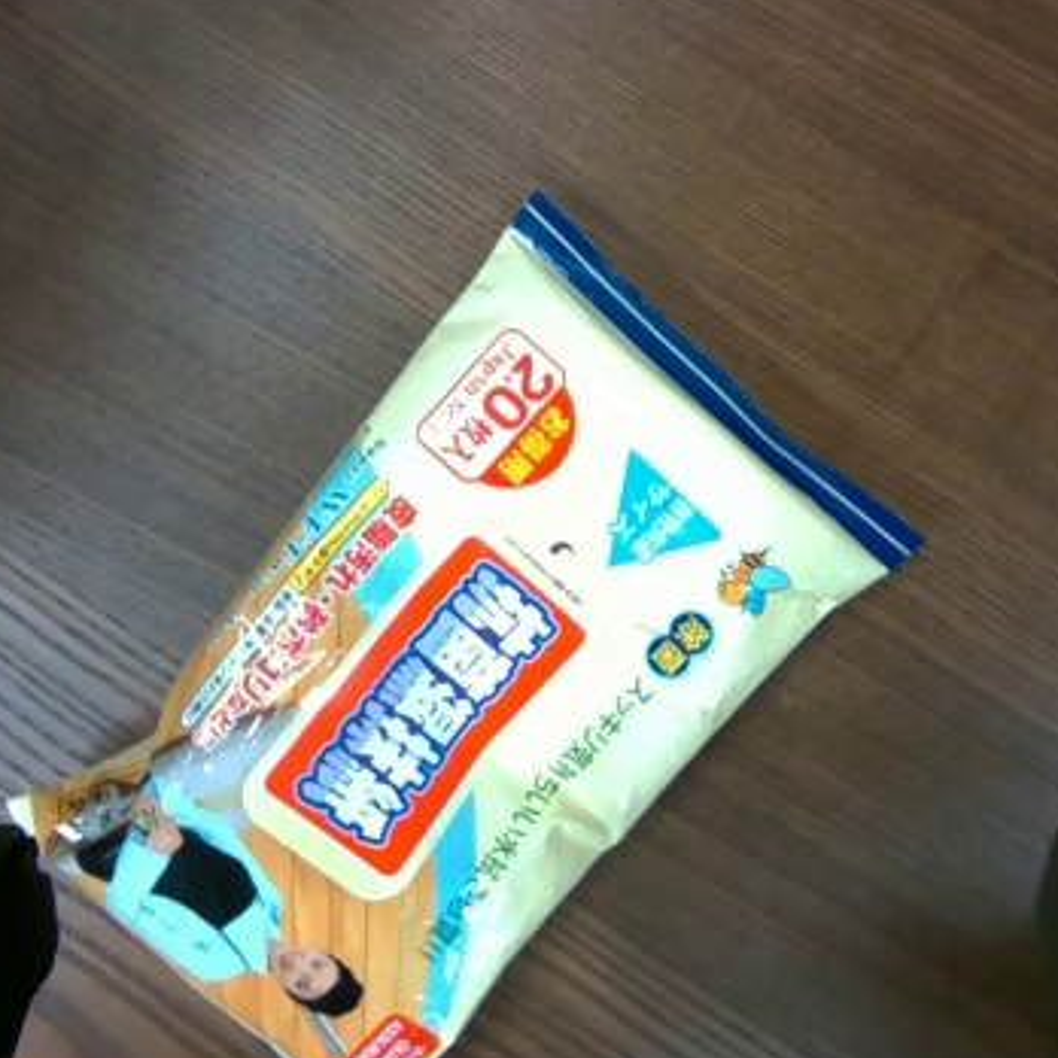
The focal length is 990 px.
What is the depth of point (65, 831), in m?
0.255
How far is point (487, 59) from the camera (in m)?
0.268
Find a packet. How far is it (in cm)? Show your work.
Position in the image: (576, 545)
Opposite edges: (180, 972), (721, 376)
Apparent size = √((721 - 180)² + (972 - 376)²) = 805 px
True size ≈ 20.9 cm
Distance = focal length · true size / apparent size = 990 · 20.9 / 805 = 25.7 cm
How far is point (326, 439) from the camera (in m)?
0.281
